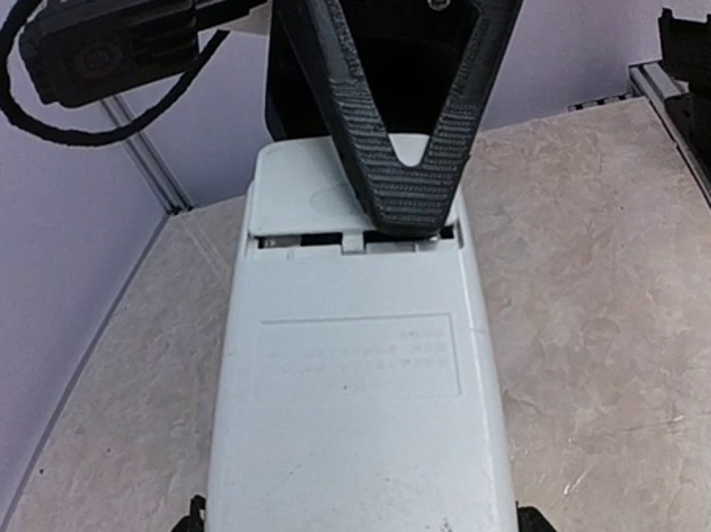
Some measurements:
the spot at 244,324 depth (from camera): 10.9 cm
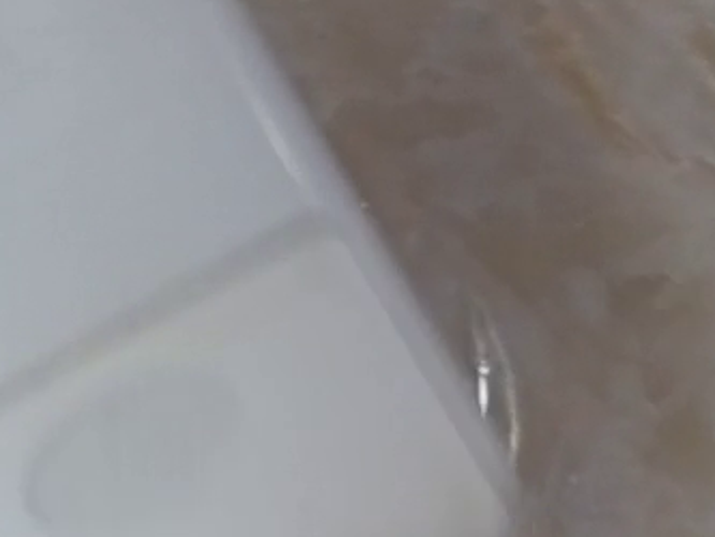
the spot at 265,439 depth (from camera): 8.4 cm
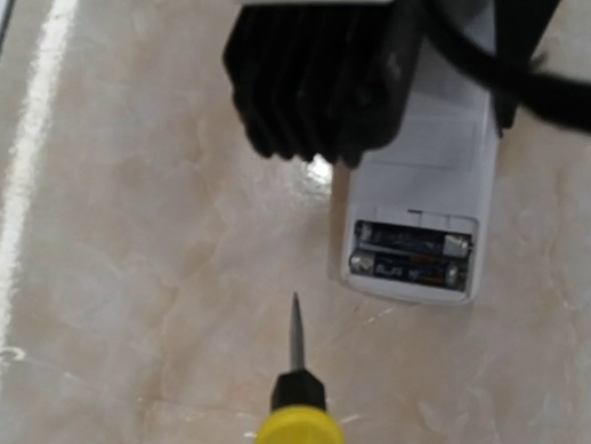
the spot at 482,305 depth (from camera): 25.1 cm
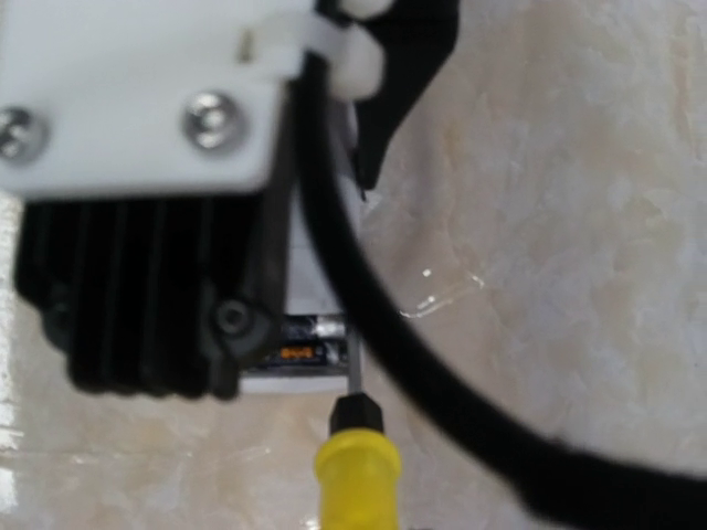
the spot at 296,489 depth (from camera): 20.6 cm
